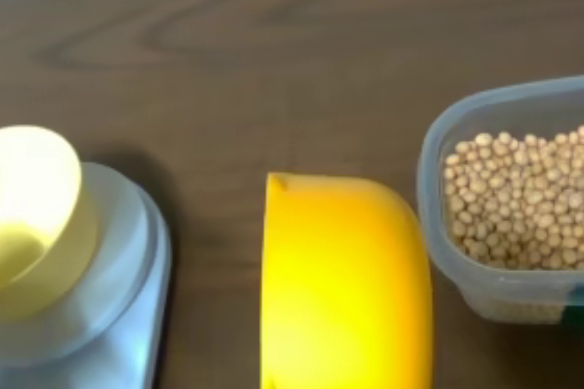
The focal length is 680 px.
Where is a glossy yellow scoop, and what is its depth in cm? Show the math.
Position in the image: (346, 296)
Endpoints: (262, 336), (431, 336)
Apparent size = 431 - 262 = 169 px
Physical size ≈ 2.9 cm
Distance from the camera = focal length * physical size / apparent size = 680 * 2.9 / 169 = 11.7 cm
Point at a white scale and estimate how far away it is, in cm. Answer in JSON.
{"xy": [67, 358], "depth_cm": 38.2}
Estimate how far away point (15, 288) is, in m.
0.35
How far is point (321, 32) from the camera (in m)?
0.50
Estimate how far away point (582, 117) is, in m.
0.34
